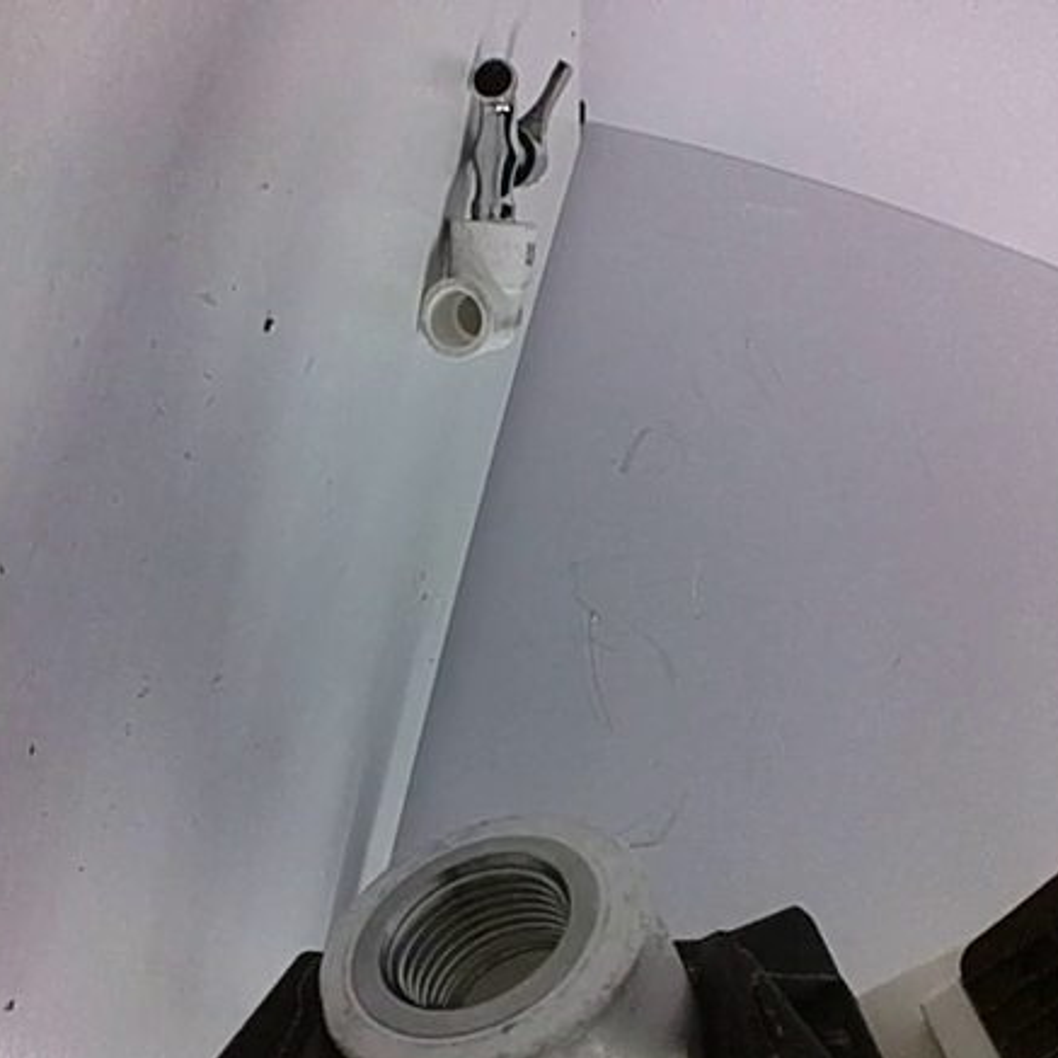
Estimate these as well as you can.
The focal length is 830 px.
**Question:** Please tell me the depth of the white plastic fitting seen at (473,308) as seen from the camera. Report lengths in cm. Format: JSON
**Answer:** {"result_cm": 32.7}

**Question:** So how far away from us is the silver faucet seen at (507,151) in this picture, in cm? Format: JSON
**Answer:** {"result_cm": 31.7}

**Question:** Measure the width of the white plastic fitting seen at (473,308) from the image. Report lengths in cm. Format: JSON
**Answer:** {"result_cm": 3.5}

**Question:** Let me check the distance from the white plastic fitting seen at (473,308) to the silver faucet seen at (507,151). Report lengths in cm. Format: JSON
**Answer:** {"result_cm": 7.1}

